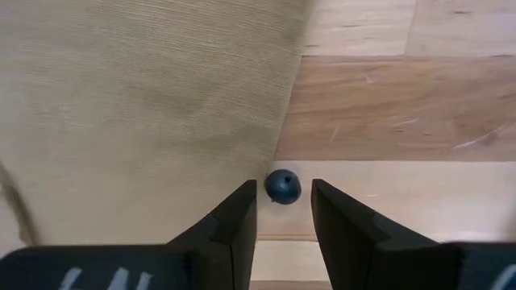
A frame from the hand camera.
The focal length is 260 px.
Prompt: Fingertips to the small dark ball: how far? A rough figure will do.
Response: 5 mm

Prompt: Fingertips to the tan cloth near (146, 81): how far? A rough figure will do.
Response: 69 mm

